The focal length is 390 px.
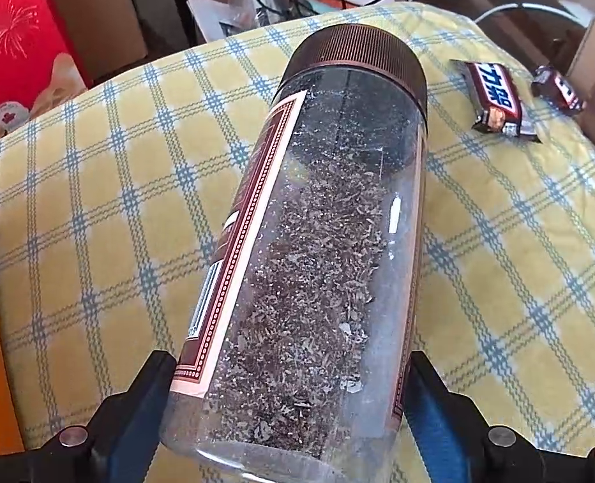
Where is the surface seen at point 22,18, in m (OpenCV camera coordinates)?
(-0.303, -0.254, 0.307)

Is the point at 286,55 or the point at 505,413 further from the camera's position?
the point at 286,55

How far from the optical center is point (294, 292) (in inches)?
3.63

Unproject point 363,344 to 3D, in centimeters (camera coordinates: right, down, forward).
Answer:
(1.6, 2.4, 8.9)

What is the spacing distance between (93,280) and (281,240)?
0.11m

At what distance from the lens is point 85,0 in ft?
1.33

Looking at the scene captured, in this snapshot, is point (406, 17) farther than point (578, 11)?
No

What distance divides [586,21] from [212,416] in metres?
0.81

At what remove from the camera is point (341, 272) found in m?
0.10

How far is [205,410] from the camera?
0.08 metres

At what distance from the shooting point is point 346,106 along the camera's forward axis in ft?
0.38

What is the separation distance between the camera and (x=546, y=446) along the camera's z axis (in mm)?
116

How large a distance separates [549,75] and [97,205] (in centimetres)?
27.8

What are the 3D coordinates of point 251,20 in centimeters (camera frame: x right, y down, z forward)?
(-6.0, -29.9, 47.2)

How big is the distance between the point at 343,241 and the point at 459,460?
0.06 m

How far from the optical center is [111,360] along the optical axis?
0.14 m

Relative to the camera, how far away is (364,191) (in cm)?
10.7

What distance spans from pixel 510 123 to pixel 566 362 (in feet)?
0.42

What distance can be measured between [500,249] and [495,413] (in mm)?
73

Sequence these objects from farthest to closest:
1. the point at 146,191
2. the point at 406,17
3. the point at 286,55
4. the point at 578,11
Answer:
the point at 578,11 → the point at 406,17 → the point at 286,55 → the point at 146,191

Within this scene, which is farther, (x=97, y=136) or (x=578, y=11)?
(x=578, y=11)

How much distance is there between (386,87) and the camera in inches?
4.73

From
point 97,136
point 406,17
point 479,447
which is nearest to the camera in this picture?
point 479,447
